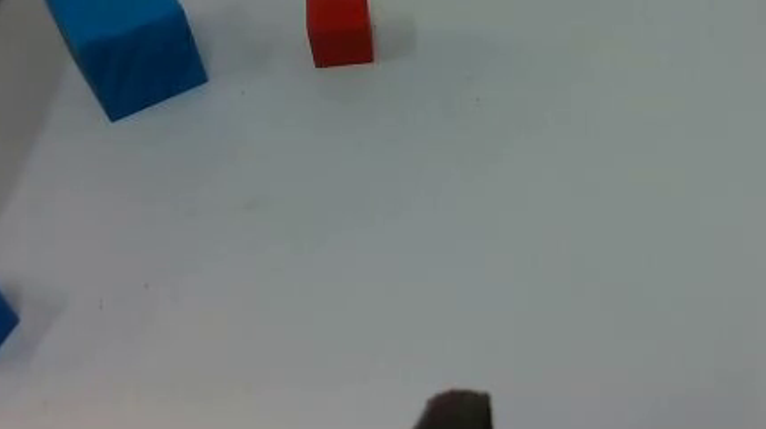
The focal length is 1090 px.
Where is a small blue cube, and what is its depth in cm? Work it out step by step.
Position in the image: (122, 24)
Edge pixels: (74, 57), (180, 10)
Size in pixels = √((180 − 74)² + (57 − 10)²) = 116 px
Physical size ≈ 5.0 cm
Depth = focal length × physical size ÷ size in pixels = 1090 × 5.0 ÷ 116 = 47.0 cm
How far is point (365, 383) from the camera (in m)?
0.436
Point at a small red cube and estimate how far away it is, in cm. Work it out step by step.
Position in the image: (337, 9)
Edge pixels: (306, 29), (369, 23)
Size in pixels = √((369 − 306)² + (29 − 23)²) = 63 px
Physical size ≈ 3.0 cm
Depth = focal length × physical size ÷ size in pixels = 1090 × 3.0 ÷ 63 = 51.9 cm
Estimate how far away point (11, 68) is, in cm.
54.6
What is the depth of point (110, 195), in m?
0.496
